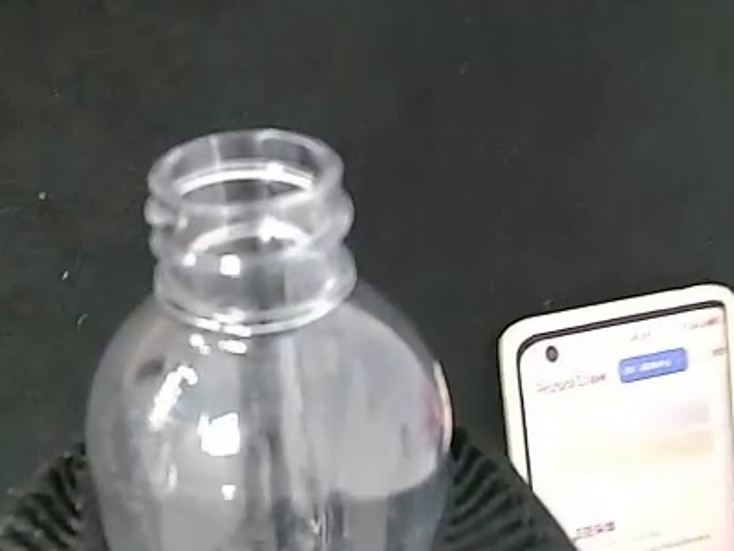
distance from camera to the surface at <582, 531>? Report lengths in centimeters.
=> 25.0 centimetres
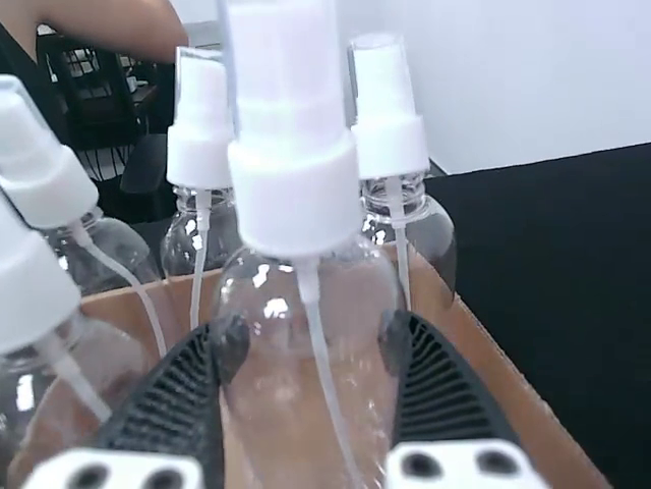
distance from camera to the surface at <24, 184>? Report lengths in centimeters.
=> 14.1 centimetres
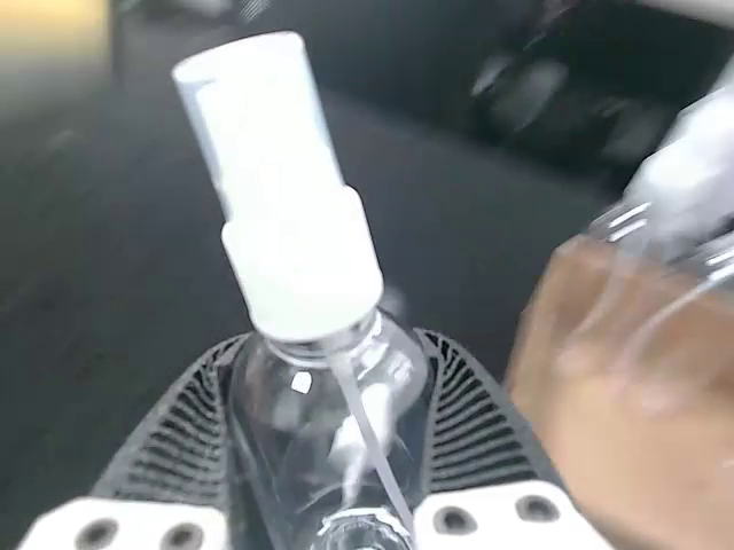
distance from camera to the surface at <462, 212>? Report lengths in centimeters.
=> 38.1 centimetres
